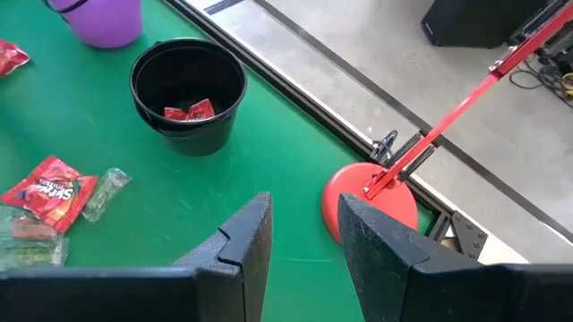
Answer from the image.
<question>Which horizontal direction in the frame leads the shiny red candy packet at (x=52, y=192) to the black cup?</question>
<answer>right</answer>
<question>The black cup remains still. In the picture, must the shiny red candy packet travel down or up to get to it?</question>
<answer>up</answer>
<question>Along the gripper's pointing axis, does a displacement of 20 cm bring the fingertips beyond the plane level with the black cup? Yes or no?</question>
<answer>no</answer>
